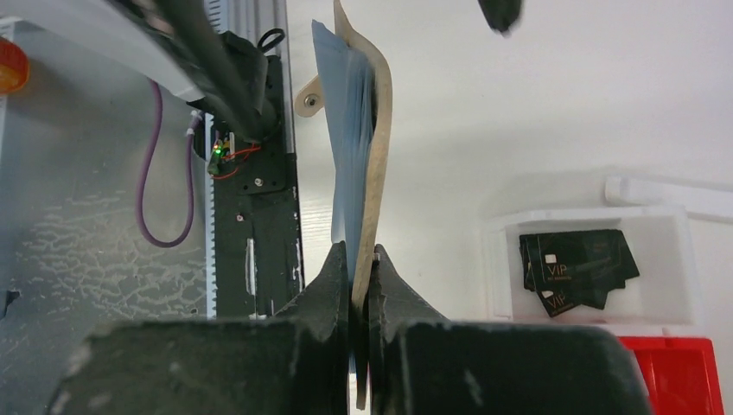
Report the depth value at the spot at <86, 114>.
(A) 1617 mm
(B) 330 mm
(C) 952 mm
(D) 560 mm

(D)

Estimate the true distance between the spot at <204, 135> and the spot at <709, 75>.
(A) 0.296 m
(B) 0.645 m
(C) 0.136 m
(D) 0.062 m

(B)

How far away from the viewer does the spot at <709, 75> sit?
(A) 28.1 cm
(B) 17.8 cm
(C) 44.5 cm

(C)

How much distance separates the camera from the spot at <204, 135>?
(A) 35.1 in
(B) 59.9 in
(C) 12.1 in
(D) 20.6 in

(D)

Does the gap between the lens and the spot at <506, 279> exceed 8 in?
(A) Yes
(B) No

(A)

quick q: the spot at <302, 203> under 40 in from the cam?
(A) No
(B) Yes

(B)

